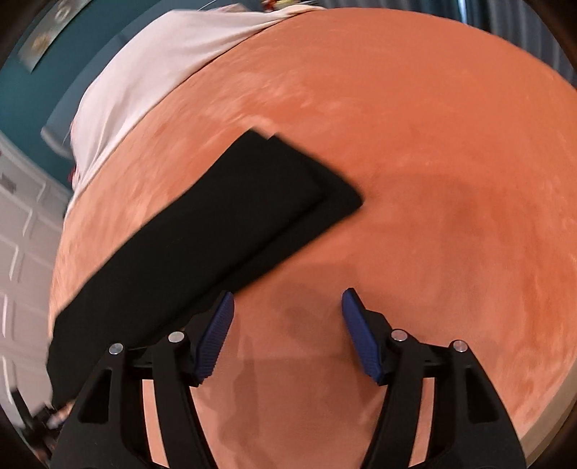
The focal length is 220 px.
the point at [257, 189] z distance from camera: 0.179 meters
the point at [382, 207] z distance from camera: 0.142 meters
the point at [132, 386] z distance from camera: 0.051 meters
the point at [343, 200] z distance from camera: 0.150 meters
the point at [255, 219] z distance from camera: 0.168 meters
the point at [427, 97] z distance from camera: 0.168 meters
